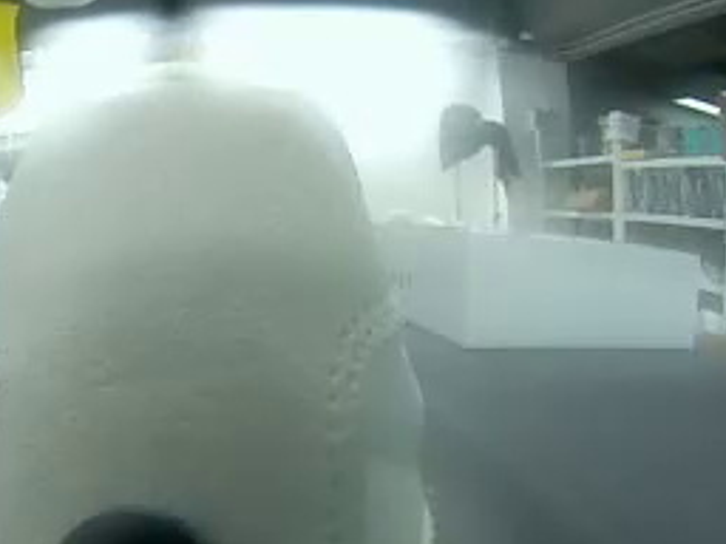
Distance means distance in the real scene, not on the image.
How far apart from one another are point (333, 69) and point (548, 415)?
15.292ft

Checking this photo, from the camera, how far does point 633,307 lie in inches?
21.76

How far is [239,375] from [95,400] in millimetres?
19

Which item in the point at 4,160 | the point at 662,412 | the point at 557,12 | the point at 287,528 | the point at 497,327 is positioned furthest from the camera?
the point at 557,12

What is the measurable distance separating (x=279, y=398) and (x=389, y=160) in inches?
191.81

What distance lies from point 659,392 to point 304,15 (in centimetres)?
472.1

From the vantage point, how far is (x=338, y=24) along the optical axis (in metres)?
4.617

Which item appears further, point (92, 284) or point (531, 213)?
point (531, 213)

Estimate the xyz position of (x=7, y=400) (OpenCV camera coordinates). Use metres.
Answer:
(-0.048, 0.016, 0.070)

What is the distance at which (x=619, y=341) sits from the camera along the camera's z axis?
54.9 centimetres

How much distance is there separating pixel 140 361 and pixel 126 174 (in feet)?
0.085

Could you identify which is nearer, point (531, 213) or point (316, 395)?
point (316, 395)

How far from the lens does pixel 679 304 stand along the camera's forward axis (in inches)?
22.59

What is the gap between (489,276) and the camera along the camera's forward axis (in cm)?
50.8

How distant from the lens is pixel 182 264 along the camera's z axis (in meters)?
0.074

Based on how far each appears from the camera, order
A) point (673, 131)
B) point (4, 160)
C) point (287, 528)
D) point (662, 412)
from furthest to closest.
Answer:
point (673, 131), point (4, 160), point (662, 412), point (287, 528)

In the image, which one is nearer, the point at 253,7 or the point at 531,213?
the point at 253,7

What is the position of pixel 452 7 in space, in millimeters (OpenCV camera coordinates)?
(865, -2306, 4803)

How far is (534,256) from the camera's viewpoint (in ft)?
1.697

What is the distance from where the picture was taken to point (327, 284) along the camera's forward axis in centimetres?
7.9

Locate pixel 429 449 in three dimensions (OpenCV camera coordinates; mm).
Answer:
(33, 81, 271)

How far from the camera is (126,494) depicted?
66mm
